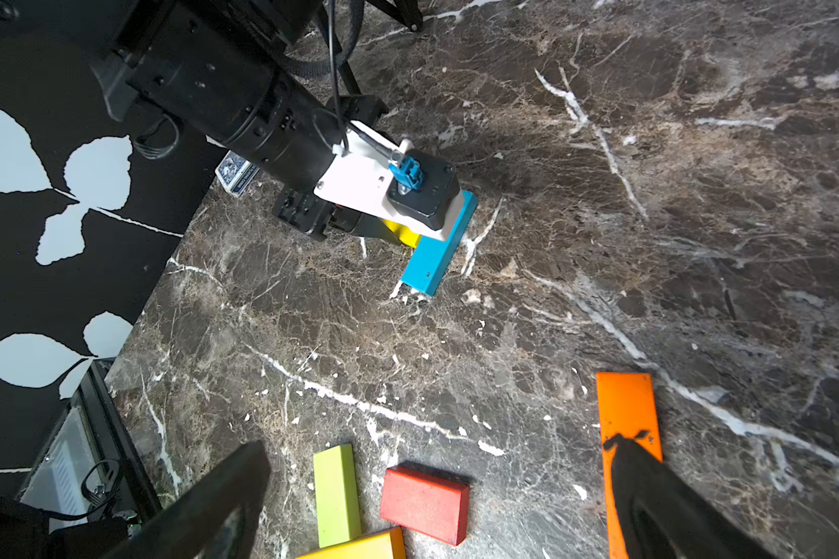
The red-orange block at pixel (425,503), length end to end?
It measures roughly 2.4 inches.
